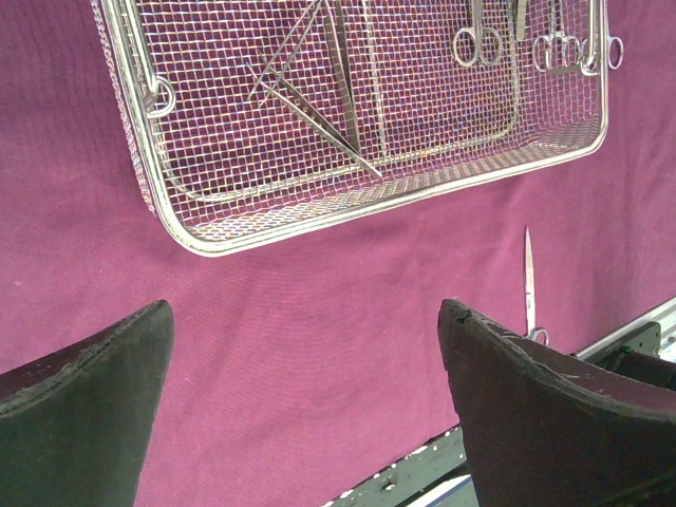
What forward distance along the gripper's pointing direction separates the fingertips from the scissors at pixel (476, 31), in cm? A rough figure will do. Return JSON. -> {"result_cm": 28}
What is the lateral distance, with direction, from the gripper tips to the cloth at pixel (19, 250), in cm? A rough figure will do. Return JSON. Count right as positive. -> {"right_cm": -14}
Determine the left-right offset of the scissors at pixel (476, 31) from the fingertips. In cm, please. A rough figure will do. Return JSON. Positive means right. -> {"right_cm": 14}
